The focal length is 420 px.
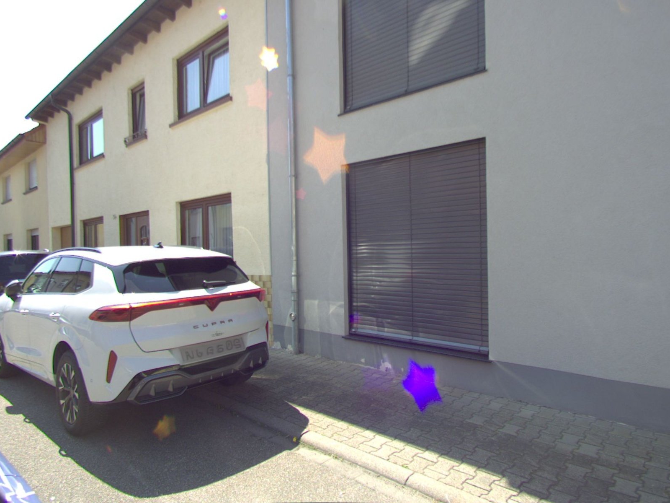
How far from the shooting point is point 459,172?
4.50 m

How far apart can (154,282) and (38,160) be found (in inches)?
628

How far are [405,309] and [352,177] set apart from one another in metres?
1.78

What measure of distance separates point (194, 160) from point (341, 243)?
13.1 ft

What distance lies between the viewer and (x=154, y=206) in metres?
9.08

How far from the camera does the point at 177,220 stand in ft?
27.7

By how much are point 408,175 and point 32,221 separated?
17.3 metres

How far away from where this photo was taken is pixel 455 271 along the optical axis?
4.59 metres

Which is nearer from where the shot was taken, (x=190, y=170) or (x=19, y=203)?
(x=190, y=170)

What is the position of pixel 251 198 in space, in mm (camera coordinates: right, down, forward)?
(-1345, -835, 6750)

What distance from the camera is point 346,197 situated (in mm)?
5510

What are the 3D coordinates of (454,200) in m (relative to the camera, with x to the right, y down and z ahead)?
(1.30, -0.53, 4.56)

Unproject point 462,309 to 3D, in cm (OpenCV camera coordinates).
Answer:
(138, 62, 458)

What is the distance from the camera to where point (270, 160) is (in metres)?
6.42

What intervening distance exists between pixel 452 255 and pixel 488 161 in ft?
3.41

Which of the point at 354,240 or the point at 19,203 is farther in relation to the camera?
the point at 19,203

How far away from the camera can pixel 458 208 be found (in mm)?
4558

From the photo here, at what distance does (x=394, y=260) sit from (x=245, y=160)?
10.6 ft

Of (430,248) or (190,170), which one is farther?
(190,170)

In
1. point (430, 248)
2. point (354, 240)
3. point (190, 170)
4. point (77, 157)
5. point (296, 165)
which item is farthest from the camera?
point (77, 157)

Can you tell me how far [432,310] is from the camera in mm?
4714

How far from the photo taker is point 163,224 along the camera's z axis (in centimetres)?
875

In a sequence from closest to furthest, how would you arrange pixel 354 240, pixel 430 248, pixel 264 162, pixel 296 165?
1. pixel 430 248
2. pixel 354 240
3. pixel 296 165
4. pixel 264 162
